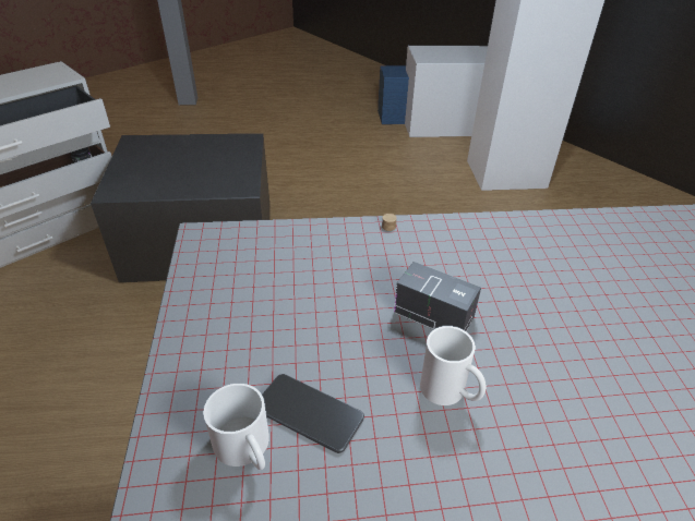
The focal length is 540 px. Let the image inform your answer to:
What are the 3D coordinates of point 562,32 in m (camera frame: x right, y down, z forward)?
(0.941, -1.001, 2.328)

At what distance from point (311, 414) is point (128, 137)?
1944mm

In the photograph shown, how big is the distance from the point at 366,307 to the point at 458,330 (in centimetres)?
22.3

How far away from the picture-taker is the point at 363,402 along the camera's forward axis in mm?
840

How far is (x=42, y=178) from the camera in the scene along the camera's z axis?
2171 mm

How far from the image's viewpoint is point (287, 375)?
0.87m

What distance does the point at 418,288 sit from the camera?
3.034ft

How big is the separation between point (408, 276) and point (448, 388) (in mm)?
221

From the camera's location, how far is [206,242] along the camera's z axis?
3.705 ft

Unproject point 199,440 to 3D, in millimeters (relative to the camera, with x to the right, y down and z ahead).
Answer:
(-211, 258, 791)

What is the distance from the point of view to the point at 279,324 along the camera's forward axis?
96.1 centimetres

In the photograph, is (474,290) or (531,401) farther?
(474,290)

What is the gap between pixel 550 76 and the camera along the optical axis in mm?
2460

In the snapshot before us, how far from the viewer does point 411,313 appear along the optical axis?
0.96 meters

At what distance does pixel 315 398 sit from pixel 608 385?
47.5cm

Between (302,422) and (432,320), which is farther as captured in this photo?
(432,320)

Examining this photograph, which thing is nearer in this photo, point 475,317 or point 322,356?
point 322,356

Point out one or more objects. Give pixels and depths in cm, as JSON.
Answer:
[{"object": "mug", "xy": [234, 416], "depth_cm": 81.0}, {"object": "box", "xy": [435, 298], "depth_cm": 90.7}, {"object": "phone", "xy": [311, 413], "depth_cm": 81.5}]
